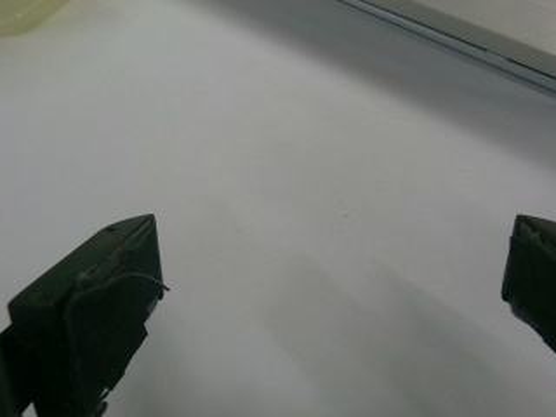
Behind the spot at (549, 383), at a greater camera distance, sits the spot at (198, 112), by 7.2 cm.
